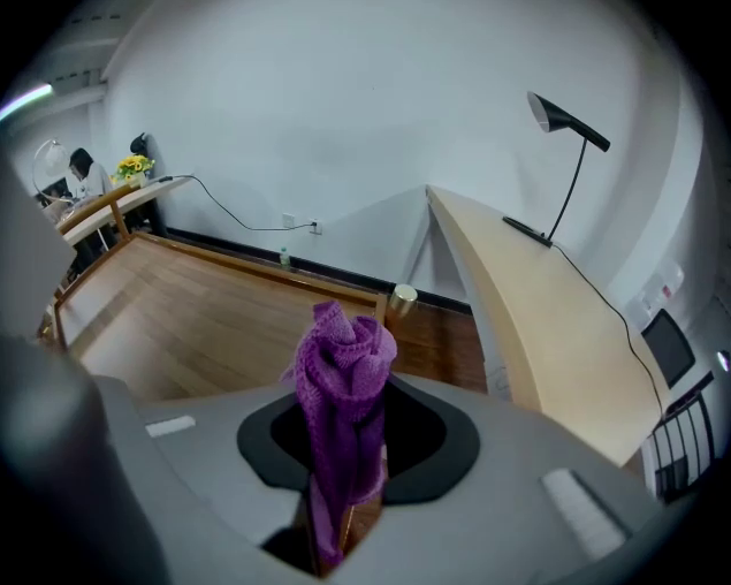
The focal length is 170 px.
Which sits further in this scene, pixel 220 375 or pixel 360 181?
pixel 360 181

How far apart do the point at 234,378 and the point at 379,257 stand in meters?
0.97

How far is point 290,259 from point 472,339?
1360 mm

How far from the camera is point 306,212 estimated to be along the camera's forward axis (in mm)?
931

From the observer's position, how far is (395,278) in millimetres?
1098

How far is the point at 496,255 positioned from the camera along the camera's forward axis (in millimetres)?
209

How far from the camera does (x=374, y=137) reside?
2.025 feet

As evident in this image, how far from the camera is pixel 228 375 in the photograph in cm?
12.5

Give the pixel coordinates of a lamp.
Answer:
(568, 119)

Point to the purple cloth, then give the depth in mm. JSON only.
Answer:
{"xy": [344, 402], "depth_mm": 72}

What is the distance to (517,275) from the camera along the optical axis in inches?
6.95

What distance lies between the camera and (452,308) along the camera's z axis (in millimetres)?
1127

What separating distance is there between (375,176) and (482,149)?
1.688ft

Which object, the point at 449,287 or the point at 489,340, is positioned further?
the point at 449,287

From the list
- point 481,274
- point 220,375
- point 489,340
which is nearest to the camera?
point 220,375

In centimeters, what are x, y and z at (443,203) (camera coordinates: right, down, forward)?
(20.8, -23.6, 40.4)

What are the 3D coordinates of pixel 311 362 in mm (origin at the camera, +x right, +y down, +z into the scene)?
(-25, 33, 76)

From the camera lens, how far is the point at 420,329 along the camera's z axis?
1.01 metres

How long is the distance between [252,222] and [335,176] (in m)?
0.71
